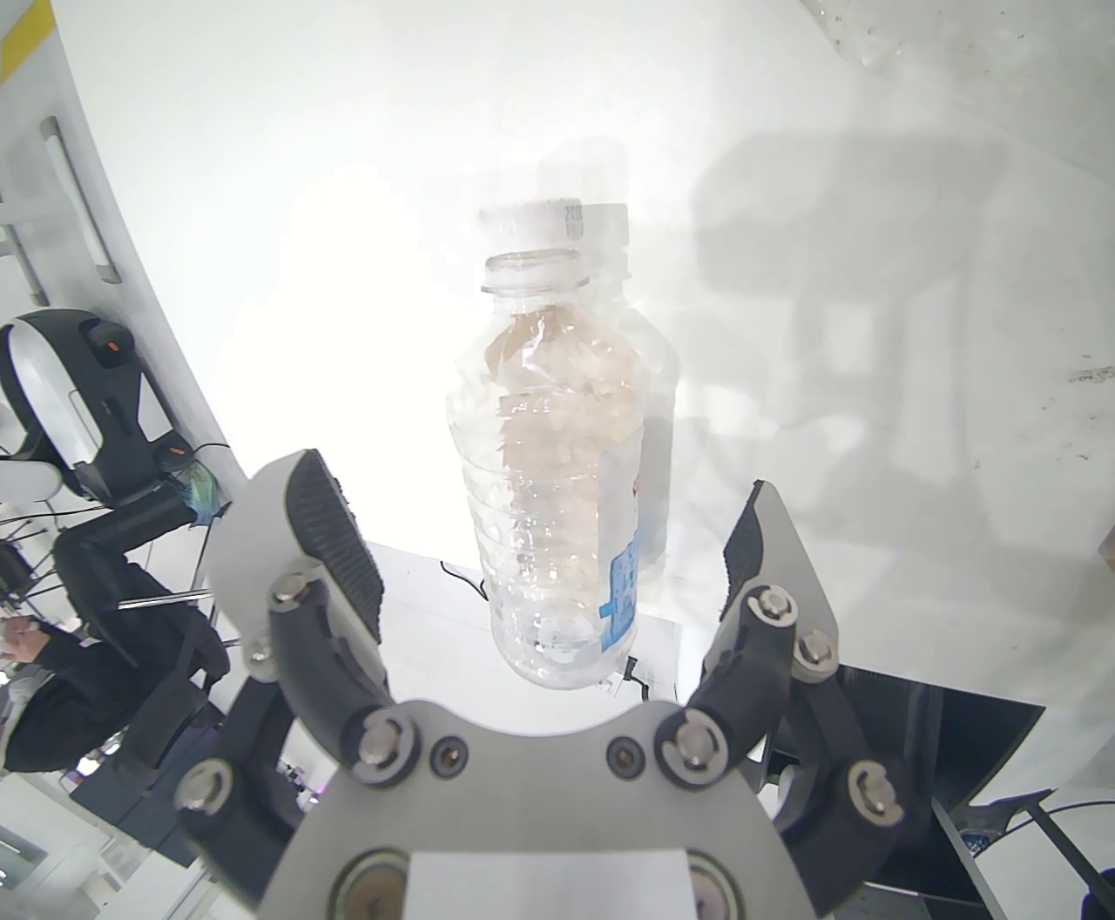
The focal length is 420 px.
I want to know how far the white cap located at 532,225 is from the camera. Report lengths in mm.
139 mm.

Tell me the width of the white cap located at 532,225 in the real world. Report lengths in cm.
1.5 cm.

